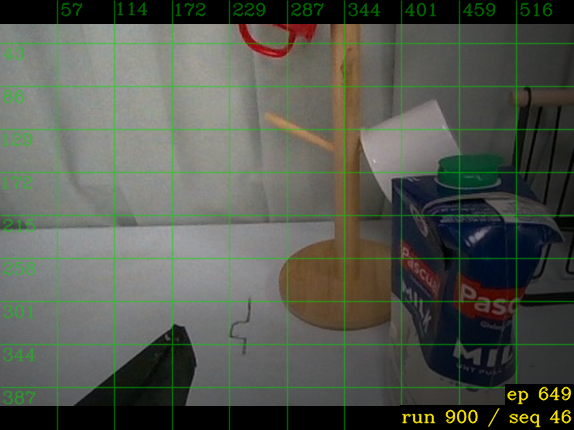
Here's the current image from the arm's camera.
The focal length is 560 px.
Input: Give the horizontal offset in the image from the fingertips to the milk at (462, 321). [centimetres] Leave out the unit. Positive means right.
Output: 3.9
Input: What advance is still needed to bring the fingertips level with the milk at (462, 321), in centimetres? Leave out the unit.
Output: 12.0
